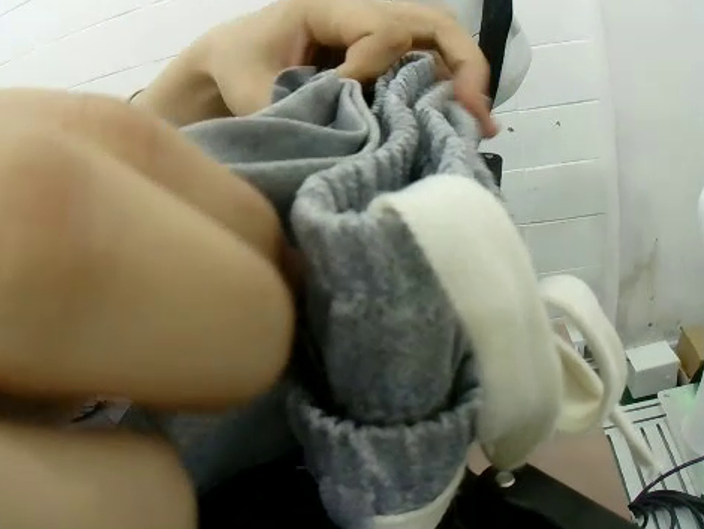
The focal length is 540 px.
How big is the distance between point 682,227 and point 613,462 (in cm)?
142.0

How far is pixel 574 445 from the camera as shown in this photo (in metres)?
0.596

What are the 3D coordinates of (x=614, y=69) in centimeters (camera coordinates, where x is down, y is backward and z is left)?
(-59.4, -148.3, -83.2)

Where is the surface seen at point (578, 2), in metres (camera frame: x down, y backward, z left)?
(-0.784, -1.417, -0.705)

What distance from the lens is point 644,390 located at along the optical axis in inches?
59.06

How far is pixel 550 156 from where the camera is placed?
64.28 inches

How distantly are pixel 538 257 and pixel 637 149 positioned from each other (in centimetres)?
49.6

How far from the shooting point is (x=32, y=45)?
1.632 meters

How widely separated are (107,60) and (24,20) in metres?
0.411

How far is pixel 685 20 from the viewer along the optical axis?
137.4 centimetres

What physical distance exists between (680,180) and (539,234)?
538 mm

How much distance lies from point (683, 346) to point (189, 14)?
190.5 centimetres

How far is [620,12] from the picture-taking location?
1.405 meters

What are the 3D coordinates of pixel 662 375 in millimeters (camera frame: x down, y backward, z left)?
(352, -1465, -962)

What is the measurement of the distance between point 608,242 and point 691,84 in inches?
23.86

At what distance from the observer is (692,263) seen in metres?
1.685

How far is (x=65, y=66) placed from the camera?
1.659 metres

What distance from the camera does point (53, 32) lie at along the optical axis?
1611 mm
